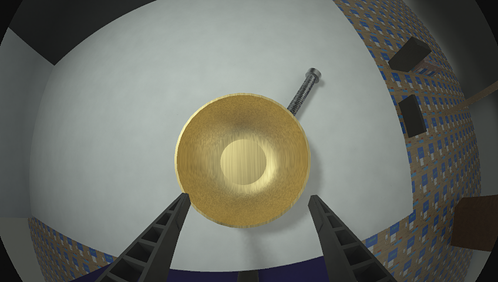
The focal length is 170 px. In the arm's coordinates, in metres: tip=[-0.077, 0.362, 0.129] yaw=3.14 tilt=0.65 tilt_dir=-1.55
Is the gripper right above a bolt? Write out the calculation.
Bolt: pixel (304, 90)
Going straight down, the gripper lands at: (250, 193)
Error right in the picture ≈ 0.077 m
Error up in the picture ≈ 0.144 m
Picture right, in the arm's axes = (cos(yaw), sin(yaw)) = (cos(3.14), sin(3.14)) = (-1.000, 0.002)
Picture up, in the arm's axes = (-sin(yaw), cos(yaw)) = (-0.002, -1.000)
Move = error right × picture right + error up × picture up = 0.077 × (-1.000, 0.002) + 0.144 × (-0.002, -1.000) = (-0.077, -0.144) m
Target = tip + move = (-0.077, 0.362) + (-0.077, -0.144) = (-0.154, 0.218) m
Length of the move = √((-0.077)² + (-0.144)²) = 0.163 m
Lined up (within 0.02 m)? 0.163 ≥ 0.02, so no
